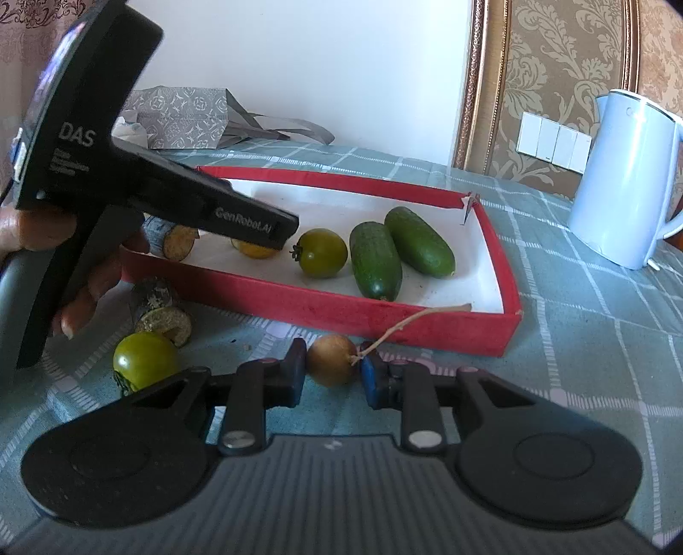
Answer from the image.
Operator: ok so the point at x=87, y=182 and the point at x=555, y=370, which one is further away from the camera in this shot
A) the point at x=555, y=370
B) the point at x=87, y=182
Robot: A)
Operator: How far does the camera sit from the point at x=432, y=182?
A) 30 centimetres
B) 67 centimetres
C) 45 centimetres
D) 100 centimetres
Robot: C)
Operator: Which of the point at x=561, y=264 and the point at x=474, y=188 is at the front, depth-wise?
A) the point at x=474, y=188
B) the point at x=561, y=264
Robot: B)
